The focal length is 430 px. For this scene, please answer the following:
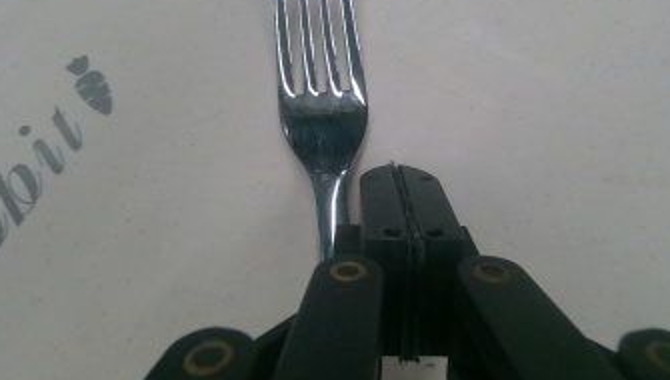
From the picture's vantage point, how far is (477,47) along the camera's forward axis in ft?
0.41

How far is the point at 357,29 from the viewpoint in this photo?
4.94 inches

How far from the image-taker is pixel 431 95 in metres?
0.12

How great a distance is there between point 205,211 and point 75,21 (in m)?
0.07

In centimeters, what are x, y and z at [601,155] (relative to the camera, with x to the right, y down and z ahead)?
(7.4, -1.0, 11.7)

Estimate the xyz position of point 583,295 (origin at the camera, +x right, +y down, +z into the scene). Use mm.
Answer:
(64, 27, 110)

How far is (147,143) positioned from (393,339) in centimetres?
8.4

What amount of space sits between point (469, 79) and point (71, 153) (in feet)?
0.37

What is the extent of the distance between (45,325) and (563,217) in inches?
5.35

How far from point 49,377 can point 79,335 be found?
0.45 inches

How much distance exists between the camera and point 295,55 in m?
0.12

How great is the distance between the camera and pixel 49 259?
0.374 ft

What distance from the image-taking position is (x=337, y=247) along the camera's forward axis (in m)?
0.08

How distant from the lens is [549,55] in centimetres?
12.3

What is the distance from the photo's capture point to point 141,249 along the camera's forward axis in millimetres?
114

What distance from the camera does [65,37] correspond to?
12.6 cm

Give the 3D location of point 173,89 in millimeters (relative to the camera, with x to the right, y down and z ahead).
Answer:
(-46, -29, 122)

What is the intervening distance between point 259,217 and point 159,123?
0.128 ft
